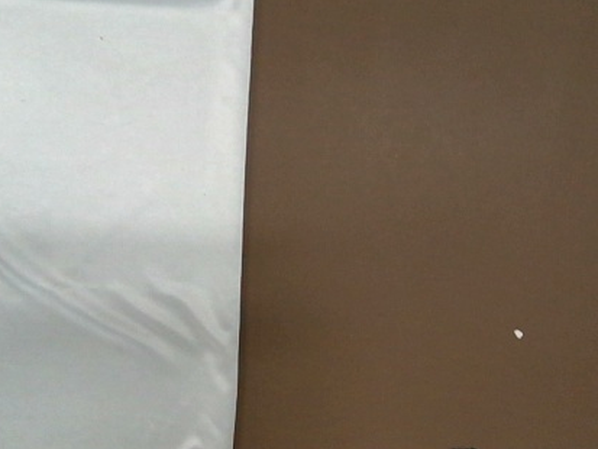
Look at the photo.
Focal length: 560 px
Q: Point to the crumb. If something is missing from the image, reply NOT_FOUND.
A: [517, 335]
Q: The spot at [203, 16] — depth? Give it in inches. No need to be exact. Don't use digits.
A: Twenty-two inches.
Q: If I drew a straight line from the spot at [527, 216] to the spot at [312, 228], how long would it be? Give it in inches. No need to be exact. Don't use digits.
A: Nine inches.
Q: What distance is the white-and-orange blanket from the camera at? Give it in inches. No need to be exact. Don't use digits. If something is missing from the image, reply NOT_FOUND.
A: NOT_FOUND
